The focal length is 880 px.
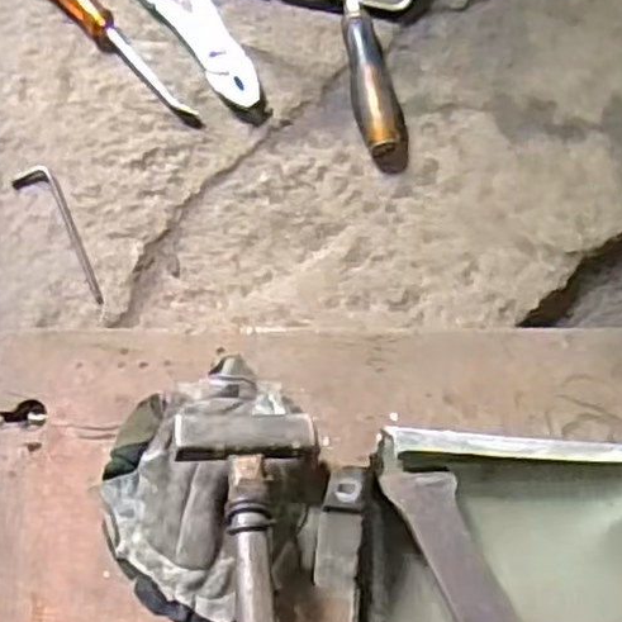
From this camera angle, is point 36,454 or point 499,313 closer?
point 36,454

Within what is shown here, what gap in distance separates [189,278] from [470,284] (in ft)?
0.663

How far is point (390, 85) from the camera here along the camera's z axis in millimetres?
671

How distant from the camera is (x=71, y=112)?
67.3 centimetres

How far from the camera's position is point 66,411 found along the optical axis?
577mm

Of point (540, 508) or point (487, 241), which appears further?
point (487, 241)

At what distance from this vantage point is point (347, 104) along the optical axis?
673 mm

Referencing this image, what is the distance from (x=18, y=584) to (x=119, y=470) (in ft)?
0.319

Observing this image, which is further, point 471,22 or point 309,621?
point 471,22

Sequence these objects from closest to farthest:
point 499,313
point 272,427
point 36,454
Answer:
point 272,427 < point 36,454 < point 499,313

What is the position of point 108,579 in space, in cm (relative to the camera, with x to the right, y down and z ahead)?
(-12.9, 17.1, 55.2)

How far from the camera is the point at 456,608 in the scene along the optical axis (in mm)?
432

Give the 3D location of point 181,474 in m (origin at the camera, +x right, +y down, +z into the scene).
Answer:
(-0.081, 0.103, 0.549)

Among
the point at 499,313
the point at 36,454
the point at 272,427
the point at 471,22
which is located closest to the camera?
the point at 272,427

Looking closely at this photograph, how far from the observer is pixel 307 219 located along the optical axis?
651 mm

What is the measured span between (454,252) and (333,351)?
4.87 inches

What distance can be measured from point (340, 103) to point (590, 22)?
20.3 centimetres

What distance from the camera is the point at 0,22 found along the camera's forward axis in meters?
0.695

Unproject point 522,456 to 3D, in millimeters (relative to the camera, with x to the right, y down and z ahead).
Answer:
(132, 91, 548)

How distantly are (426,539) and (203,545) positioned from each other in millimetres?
148

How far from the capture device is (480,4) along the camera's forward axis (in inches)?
27.51

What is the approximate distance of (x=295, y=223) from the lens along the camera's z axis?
2.134ft

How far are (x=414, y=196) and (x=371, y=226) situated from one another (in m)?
0.039
